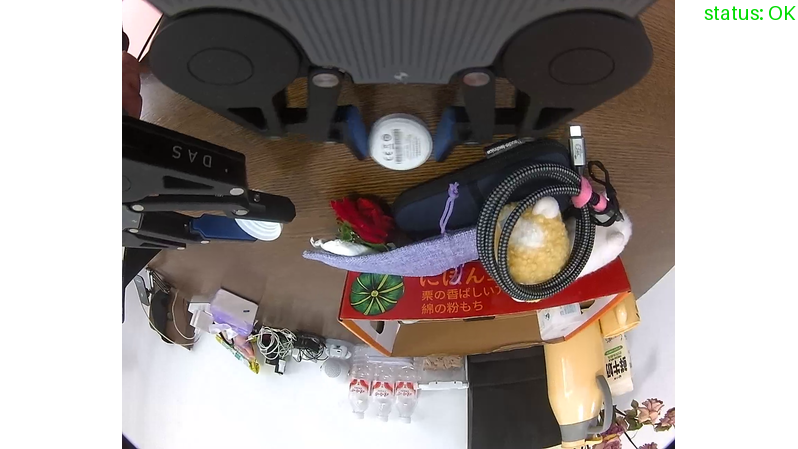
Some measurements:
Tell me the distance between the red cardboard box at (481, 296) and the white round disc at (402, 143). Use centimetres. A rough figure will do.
17
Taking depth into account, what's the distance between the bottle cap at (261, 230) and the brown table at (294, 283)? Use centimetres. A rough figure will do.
22
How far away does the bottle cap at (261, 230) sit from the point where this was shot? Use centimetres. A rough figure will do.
17
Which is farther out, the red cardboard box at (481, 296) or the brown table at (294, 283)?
brown table
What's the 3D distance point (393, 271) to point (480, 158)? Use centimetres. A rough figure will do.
11
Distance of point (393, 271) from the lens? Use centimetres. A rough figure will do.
21
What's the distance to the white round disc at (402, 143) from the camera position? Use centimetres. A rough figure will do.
14
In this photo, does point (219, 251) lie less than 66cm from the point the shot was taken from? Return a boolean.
true
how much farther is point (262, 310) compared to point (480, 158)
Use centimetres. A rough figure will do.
35
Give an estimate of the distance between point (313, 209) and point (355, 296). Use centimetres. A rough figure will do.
10
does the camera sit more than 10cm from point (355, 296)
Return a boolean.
true
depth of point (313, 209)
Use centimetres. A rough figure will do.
23
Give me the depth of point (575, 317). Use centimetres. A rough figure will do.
23
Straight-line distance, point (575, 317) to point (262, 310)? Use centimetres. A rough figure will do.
61
